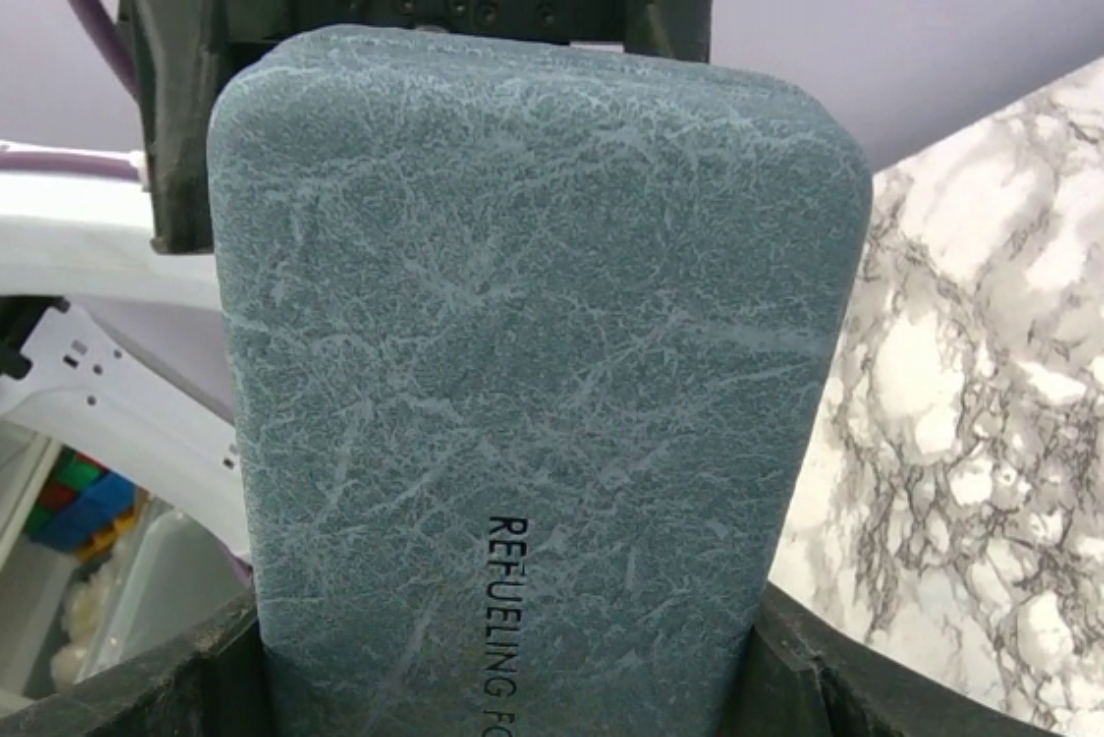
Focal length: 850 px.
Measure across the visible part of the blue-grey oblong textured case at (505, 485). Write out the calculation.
True size ≈ 6.3 cm
Opposite edges: (248, 485), (792, 485)
Size in pixels = 792 - 248 = 544 px
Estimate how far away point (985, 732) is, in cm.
7.6
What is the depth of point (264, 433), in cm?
9.5
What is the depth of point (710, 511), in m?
0.100
